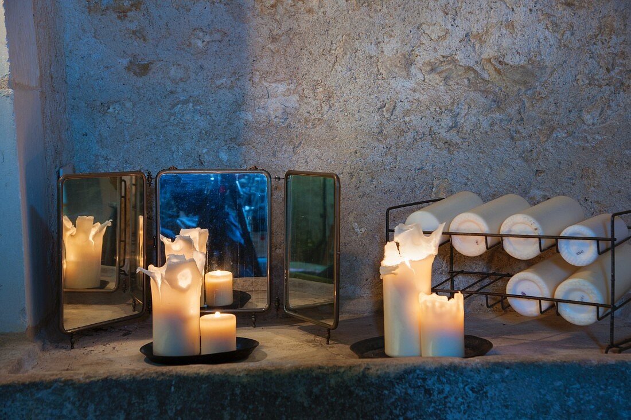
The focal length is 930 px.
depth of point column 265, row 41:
2.11 metres
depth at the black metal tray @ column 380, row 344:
1.82 metres
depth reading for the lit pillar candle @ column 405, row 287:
1.71 metres
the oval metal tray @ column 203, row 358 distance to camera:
1.73 metres
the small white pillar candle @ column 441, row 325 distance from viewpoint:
1.69 metres
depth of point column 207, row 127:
2.11 metres
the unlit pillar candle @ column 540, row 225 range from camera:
1.76 metres
